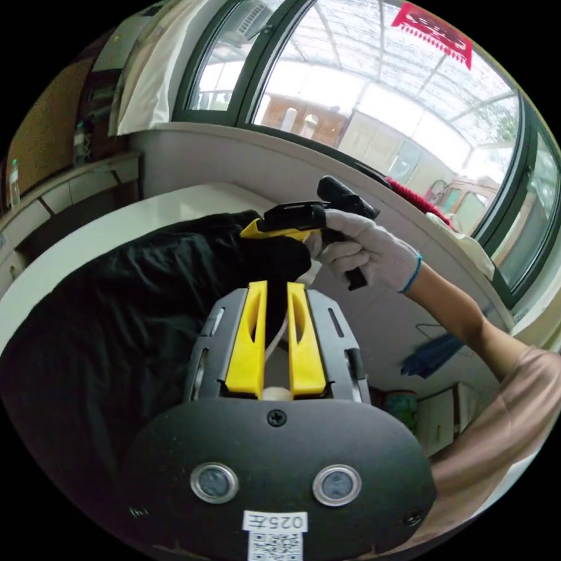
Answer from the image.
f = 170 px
Tell me how far into the scene the surface at (334, 388) sits, measured from the camera.
Approx. 5.7 centimetres

Compute the depth difference, the surface at (377, 206) minus the surface at (302, 380).
Approx. 43.2 centimetres

Who is nearer to the camera, the surface at (312, 334) or the surface at (322, 382)?
The surface at (322, 382)

Need depth of the surface at (255, 382) from the camera.
Approx. 6.1 centimetres

what depth is the surface at (233, 336) at
Approx. 7.9 centimetres

Determine the distance from the surface at (322, 382) to the surface at (233, 336).
Approx. 4.6 centimetres

Measure how far the surface at (377, 206) and the surface at (302, 380) are from each other.
Approx. 60.8 centimetres

Calculate the distance from the surface at (334, 388) to the surface at (312, 334).
Approx. 2.9 centimetres

